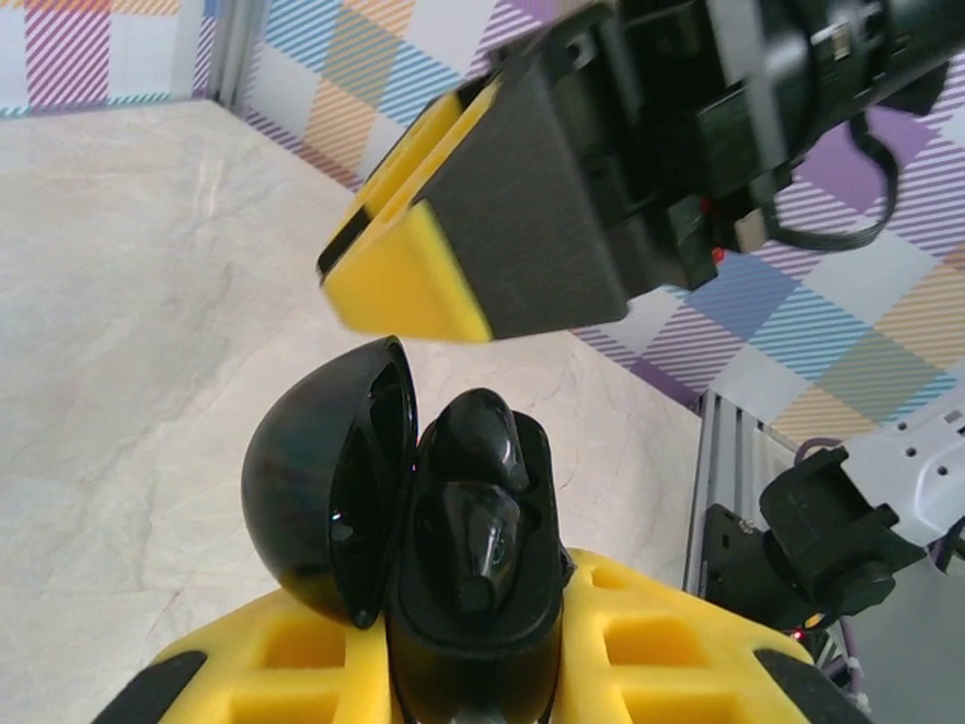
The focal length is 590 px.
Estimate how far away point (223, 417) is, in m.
0.394
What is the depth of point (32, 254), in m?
0.424
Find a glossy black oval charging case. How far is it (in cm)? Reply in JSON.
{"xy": [438, 536], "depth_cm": 6.8}
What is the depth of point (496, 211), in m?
0.124
